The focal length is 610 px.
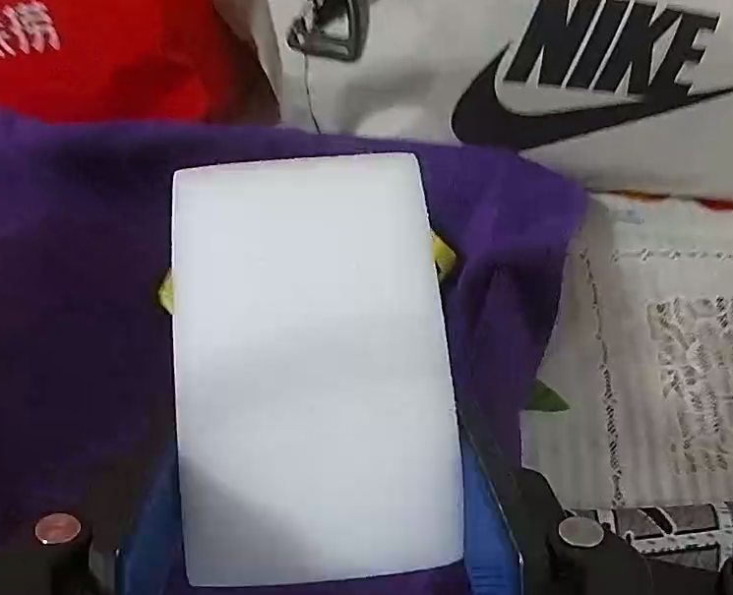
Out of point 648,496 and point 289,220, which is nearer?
point 289,220

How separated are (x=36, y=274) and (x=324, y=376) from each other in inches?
8.70

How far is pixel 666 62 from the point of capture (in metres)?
0.216

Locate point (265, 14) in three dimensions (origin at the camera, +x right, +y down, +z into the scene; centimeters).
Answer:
(-4.7, -13.4, 26.1)

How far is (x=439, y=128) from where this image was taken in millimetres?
249

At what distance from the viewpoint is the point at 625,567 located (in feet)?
0.230

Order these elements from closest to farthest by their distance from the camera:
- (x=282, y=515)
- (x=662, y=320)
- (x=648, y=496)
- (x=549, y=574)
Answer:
(x=549, y=574) → (x=282, y=515) → (x=648, y=496) → (x=662, y=320)

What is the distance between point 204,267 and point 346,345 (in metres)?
0.028

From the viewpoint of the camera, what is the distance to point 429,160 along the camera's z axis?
248 millimetres

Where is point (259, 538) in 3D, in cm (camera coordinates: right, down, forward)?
(-1.8, 4.2, 9.8)

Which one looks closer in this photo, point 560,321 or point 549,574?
point 549,574

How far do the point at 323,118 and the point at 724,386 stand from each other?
0.682ft

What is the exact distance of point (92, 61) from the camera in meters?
0.259

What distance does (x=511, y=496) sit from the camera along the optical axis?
8.7 centimetres

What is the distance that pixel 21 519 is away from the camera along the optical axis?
18.9 centimetres

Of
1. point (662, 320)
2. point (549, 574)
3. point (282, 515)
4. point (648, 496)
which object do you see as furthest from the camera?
point (662, 320)

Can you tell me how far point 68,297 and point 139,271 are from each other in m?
0.036

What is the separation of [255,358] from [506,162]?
172 millimetres

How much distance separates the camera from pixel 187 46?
10.31 inches

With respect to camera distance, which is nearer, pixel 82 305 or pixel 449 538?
pixel 449 538

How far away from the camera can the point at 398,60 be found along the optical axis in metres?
0.233

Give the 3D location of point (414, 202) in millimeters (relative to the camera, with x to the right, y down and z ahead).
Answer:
(9, -17, 108)

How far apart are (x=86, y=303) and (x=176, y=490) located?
183 millimetres
